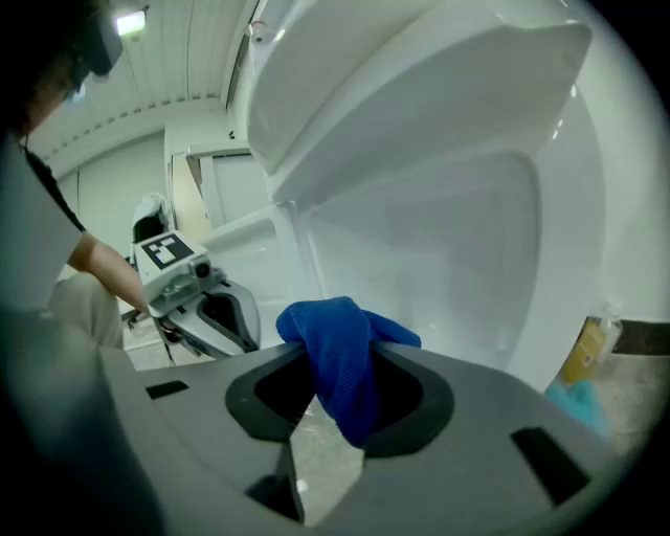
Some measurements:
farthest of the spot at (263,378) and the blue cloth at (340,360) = the blue cloth at (340,360)
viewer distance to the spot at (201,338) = 11 cm
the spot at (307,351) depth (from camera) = 9 cm
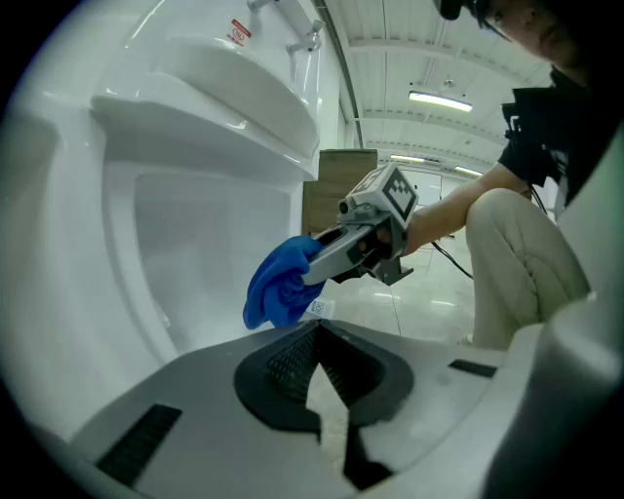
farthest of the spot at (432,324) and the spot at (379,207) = the spot at (432,324)
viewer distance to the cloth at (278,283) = 14 cm
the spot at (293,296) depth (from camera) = 15 cm
